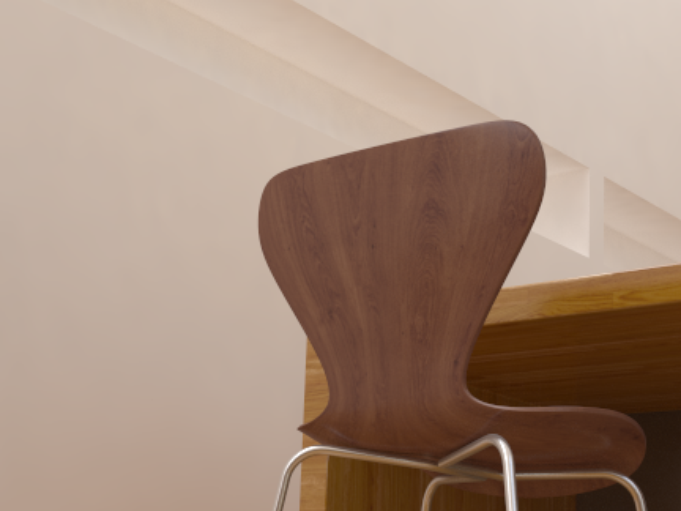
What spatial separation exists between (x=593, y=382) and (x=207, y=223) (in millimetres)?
856

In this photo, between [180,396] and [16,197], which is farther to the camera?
[180,396]

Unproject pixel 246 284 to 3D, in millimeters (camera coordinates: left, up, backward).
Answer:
(188, -58, -2792)

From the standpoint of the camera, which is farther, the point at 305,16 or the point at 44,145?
the point at 305,16

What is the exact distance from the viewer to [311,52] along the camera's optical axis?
3.30 m

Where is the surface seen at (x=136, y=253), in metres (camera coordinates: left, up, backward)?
(0.37, 0.00, -2.56)

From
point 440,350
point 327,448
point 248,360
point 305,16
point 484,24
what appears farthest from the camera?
point 484,24

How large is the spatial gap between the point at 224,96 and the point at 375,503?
105 centimetres

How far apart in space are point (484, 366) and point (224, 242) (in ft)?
2.55

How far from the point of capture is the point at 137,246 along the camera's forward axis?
256cm

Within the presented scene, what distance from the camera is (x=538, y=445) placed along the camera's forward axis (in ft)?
5.06

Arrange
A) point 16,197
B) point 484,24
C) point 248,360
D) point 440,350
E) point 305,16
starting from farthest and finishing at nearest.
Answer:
point 484,24 → point 305,16 → point 248,360 → point 16,197 → point 440,350

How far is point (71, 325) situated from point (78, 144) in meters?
0.33

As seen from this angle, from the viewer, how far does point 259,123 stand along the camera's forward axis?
2893mm

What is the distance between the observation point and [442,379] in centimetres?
152

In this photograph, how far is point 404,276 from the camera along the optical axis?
1.55m

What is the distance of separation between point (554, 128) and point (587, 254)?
36cm

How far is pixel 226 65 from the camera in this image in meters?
3.18

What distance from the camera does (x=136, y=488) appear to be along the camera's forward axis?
2.47 m

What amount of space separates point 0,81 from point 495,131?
1132mm

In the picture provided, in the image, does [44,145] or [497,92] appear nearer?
[44,145]

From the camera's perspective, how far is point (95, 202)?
2493 mm

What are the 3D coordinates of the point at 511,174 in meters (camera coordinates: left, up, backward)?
(-0.18, 0.08, -1.50)
